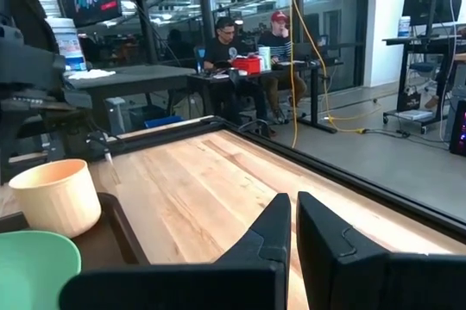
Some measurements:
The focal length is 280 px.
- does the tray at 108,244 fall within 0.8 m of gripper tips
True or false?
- true
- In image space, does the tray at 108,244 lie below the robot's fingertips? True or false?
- true
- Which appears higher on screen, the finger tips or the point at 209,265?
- the finger tips
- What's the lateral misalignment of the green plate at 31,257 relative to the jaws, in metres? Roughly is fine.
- left 0.29 m
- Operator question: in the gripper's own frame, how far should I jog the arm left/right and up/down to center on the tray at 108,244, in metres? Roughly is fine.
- left 0.22 m and down 0.19 m
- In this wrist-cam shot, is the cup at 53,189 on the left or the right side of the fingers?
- left
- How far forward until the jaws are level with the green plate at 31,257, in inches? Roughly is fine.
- 7 in
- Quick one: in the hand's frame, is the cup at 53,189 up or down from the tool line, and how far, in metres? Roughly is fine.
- down 0.11 m
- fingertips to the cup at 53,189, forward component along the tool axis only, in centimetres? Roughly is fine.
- 21 cm
